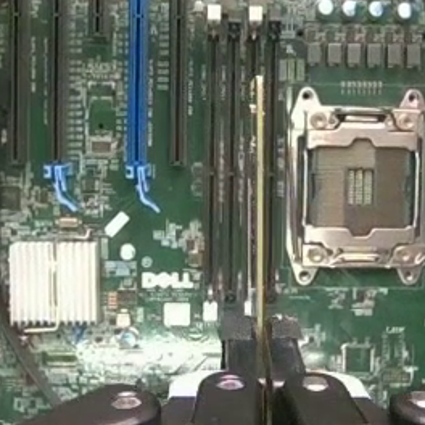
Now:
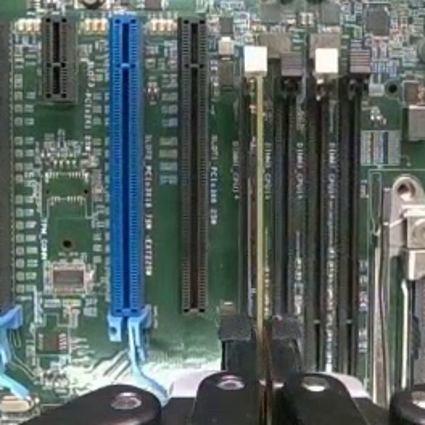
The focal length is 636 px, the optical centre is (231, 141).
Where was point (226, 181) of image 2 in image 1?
[197, 88]
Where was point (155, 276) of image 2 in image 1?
[153, 146]
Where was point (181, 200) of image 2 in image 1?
[170, 100]
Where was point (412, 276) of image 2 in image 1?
[310, 146]
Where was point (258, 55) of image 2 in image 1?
[215, 10]
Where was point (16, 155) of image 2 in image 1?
[70, 71]
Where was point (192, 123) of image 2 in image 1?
[177, 52]
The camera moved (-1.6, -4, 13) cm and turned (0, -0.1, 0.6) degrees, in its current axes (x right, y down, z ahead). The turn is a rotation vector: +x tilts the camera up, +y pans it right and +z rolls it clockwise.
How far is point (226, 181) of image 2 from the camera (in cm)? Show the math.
In image 1: (197, 88)
Lens distortion: small
Without the rotation = (197, 88) rotated by (0, 0.1, -0.6) degrees = (198, 88)
Disparity in y = 88 - 181 = -93 px
Pixels from centre = 88 - 141 = -53 px
Depth = (focal length * move down - pixels from centre * move ahead) / disparity = (636 * (-4) - (-53) * 13) / (-93) = (-2544 - (-689)) / (-93) = -1855 / (-93) = 19.9 cm
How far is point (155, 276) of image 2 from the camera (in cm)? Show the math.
In image 1: (153, 146)
Lens distortion: small
Without the rotation = (153, 146) rotated by (0, 0.1, -0.6) degrees = (154, 147)
Disparity in y = 147 - 276 = -129 px
Pixels from centre = 147 - 141 = 6 px
Depth = (focal length * move down - pixels from centre * move ahead) / disparity = (636 * (-4) - 6 * 13) / (-129) = (-2544 - 78) / (-129) = -2622 / (-129) = 20.3 cm
